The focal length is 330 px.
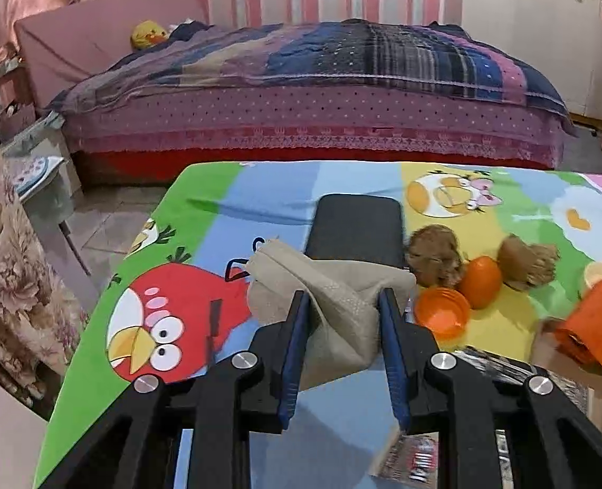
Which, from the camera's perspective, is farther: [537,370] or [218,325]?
[218,325]

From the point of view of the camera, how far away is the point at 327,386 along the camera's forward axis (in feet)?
0.612

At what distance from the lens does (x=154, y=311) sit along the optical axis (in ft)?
0.791

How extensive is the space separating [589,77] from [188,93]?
9.138ft

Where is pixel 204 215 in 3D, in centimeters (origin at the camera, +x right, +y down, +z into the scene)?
(-10.0, -2.9, 32.7)

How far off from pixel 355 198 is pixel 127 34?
2.193m

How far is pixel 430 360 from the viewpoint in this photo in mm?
73

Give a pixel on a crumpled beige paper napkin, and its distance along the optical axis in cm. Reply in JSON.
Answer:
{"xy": [332, 301], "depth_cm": 11.7}

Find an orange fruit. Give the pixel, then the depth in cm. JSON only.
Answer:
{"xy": [483, 275], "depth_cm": 20.9}

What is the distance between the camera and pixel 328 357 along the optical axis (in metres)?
0.115

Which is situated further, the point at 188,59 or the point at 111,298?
the point at 188,59

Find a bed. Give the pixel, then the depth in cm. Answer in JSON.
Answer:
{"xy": [316, 96], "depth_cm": 92.3}

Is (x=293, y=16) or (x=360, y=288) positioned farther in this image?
(x=293, y=16)

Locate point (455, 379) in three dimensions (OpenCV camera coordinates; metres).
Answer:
(0.035, 0.032, 0.066)

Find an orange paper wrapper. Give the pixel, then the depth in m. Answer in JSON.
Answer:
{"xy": [601, 333], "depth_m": 0.136}

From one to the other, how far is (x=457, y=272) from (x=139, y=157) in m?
1.319

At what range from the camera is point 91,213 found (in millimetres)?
1273

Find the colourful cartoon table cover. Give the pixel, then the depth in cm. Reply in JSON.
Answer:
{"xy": [216, 212], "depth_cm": 32.9}

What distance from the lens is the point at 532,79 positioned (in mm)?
750

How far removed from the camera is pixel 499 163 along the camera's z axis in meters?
0.917

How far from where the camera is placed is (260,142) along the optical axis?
41.58 inches

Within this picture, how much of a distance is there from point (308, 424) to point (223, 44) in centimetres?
162.9

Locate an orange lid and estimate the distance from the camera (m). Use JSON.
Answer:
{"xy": [440, 309], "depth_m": 0.215}
